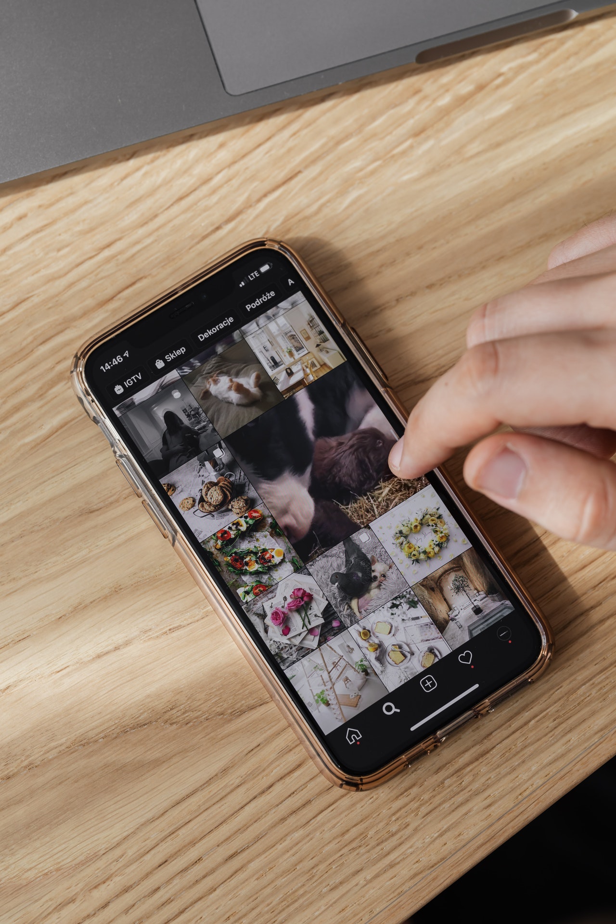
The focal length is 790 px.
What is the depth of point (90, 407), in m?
0.22
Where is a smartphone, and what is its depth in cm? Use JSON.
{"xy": [311, 513], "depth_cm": 21.9}
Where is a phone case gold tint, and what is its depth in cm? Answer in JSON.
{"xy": [211, 587], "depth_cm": 21.8}
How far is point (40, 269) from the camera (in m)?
0.23
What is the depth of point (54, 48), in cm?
21.4
